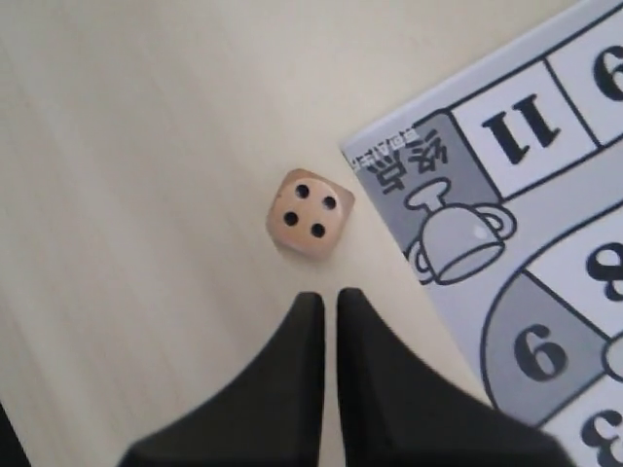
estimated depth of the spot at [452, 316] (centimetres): 20.6
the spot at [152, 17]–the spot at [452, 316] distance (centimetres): 19.0
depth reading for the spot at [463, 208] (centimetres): 20.9
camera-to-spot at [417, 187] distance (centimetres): 21.1
